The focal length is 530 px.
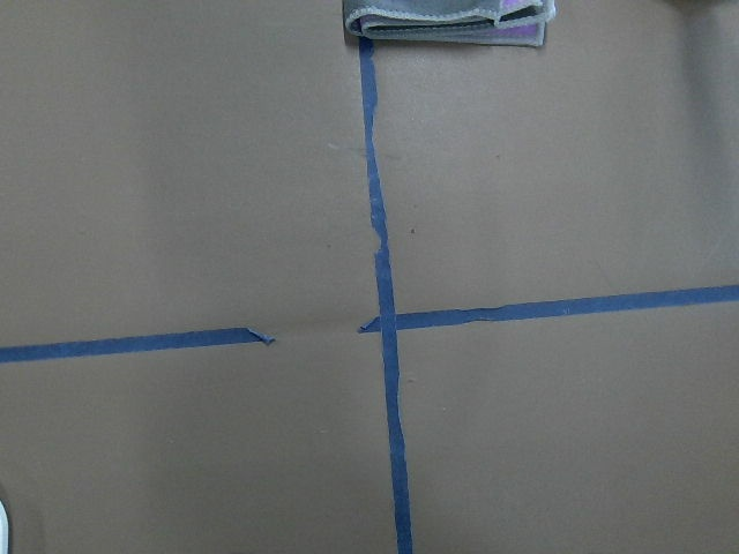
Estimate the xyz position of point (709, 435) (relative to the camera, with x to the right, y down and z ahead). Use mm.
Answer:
(211, 100, 331)

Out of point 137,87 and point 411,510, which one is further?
point 137,87

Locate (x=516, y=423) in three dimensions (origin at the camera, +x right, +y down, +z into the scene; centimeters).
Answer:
(9.1, 9.3, 33.4)

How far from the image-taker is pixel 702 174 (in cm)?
34.3

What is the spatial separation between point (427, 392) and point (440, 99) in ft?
0.624

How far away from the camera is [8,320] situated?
0.345m

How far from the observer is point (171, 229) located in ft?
1.141

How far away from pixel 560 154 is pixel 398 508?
248 mm

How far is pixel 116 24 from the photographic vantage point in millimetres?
359

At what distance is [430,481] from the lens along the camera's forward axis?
1.092ft

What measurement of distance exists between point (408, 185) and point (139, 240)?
179 mm

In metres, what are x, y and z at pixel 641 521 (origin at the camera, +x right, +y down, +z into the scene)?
(0.167, 0.152, 0.328)

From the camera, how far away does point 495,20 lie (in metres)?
0.334

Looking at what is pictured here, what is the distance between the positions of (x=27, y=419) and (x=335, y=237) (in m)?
0.229

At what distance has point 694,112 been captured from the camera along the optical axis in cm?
34.6

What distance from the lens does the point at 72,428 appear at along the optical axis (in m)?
0.339

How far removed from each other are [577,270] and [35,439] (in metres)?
0.362

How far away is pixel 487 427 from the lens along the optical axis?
33.4 centimetres

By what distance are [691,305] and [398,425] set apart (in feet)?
0.656
